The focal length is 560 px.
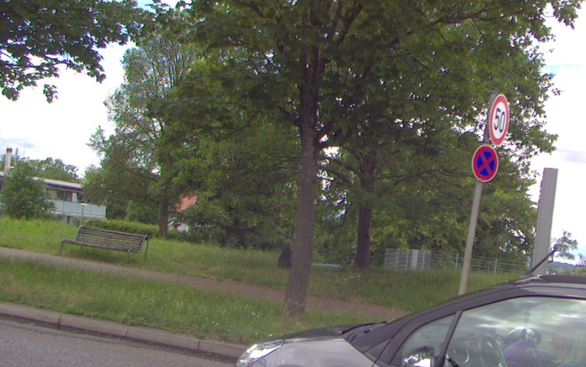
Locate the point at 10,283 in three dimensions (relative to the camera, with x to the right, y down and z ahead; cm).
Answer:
(-422, 150, 912)

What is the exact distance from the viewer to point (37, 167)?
52.5 meters

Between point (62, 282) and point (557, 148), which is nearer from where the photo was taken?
point (62, 282)

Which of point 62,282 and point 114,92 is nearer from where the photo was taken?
point 62,282

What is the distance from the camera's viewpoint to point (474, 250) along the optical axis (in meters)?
46.5

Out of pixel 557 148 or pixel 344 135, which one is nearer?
pixel 344 135

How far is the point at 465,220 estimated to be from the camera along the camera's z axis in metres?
13.5

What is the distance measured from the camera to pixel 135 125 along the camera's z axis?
155ft

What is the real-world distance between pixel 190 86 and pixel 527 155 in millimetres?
9408

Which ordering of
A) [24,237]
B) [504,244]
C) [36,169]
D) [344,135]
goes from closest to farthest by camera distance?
[344,135]
[24,237]
[504,244]
[36,169]

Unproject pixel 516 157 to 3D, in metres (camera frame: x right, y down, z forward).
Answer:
(6.62, -0.78, 15.95)

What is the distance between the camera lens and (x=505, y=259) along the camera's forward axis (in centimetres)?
4314

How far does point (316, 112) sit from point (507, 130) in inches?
116

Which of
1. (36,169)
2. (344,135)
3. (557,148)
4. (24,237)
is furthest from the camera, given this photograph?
(36,169)

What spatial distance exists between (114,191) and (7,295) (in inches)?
1578

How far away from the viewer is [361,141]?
8.50m

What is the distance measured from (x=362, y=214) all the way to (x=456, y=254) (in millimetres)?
29235

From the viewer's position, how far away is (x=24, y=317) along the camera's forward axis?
7.77 m

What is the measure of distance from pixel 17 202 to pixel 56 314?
47522 millimetres

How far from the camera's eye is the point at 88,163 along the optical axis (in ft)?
160

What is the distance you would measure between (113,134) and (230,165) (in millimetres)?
34244

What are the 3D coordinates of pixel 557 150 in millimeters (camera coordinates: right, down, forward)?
(7055, -888, 14232)

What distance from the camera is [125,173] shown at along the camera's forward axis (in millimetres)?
46595
